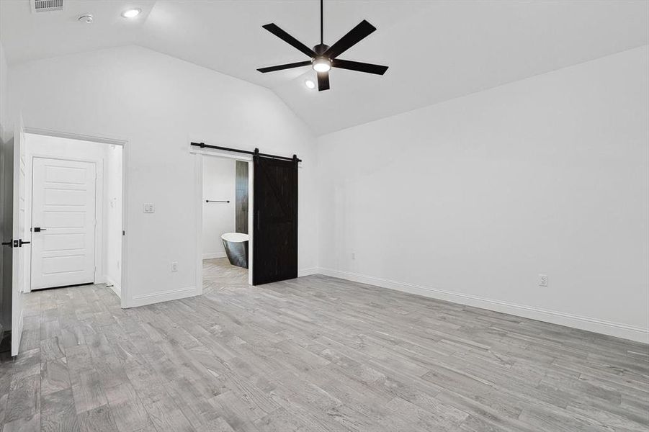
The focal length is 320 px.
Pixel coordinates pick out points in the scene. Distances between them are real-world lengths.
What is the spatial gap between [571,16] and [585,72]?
632 millimetres

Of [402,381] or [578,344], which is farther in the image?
[578,344]

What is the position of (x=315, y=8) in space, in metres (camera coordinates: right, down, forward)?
(-0.09, -2.17, 3.31)

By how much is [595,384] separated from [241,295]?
3887 mm

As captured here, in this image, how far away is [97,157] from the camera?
5410mm

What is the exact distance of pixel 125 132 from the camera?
3.98 meters

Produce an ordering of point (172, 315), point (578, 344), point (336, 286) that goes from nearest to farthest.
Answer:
point (578, 344), point (172, 315), point (336, 286)

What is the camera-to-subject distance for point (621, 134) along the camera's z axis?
10.0 feet

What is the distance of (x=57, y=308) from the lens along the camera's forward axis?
3947mm

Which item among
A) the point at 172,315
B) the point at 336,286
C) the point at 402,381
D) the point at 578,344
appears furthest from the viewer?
the point at 336,286

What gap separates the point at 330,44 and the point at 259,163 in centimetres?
219

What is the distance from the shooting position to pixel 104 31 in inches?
130

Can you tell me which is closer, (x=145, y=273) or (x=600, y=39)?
(x=600, y=39)

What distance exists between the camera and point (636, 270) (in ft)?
9.75

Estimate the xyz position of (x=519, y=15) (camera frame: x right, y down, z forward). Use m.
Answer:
(1.87, -1.93, 3.05)

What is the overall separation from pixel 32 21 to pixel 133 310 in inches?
118

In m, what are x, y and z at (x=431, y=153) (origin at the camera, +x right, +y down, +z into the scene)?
(1.52, -0.89, 4.52)

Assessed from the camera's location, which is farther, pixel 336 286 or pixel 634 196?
pixel 336 286

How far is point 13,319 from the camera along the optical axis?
256 centimetres

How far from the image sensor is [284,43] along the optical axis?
4.00 m

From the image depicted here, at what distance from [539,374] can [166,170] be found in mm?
4569

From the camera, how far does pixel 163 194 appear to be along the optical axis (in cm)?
427

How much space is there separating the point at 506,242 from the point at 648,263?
1.20m
